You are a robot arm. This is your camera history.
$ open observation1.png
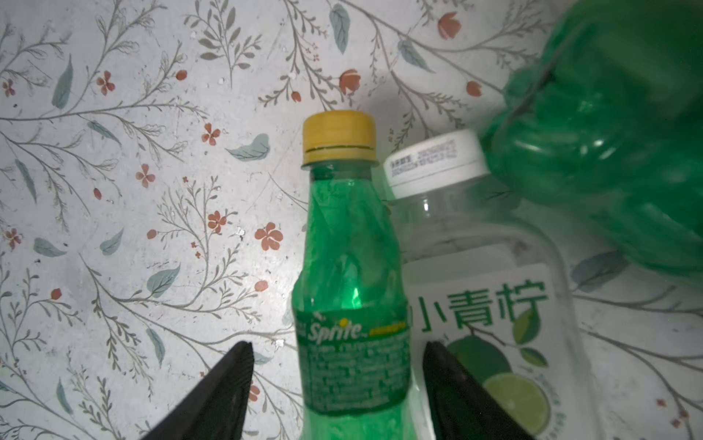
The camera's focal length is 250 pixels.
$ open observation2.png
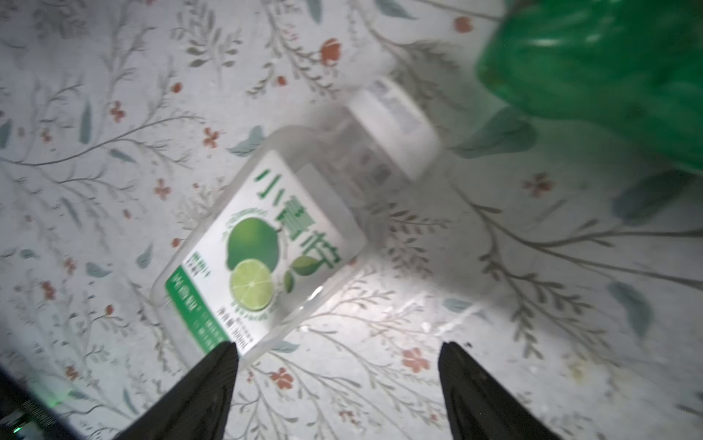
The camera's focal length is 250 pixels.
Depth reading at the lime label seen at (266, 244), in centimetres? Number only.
10.5
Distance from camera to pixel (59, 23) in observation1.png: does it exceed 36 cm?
Nope
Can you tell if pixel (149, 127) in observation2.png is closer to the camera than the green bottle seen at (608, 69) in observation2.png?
Nope
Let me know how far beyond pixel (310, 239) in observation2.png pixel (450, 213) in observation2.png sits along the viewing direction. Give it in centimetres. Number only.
2.3
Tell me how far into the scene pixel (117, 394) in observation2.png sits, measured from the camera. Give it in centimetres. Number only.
22.0
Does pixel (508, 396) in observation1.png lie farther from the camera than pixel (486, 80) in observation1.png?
Nope
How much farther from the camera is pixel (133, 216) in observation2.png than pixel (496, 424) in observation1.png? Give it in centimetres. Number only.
12.5
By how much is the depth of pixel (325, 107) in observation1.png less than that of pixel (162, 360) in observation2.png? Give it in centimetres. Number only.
6.1
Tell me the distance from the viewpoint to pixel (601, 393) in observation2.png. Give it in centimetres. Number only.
11.2
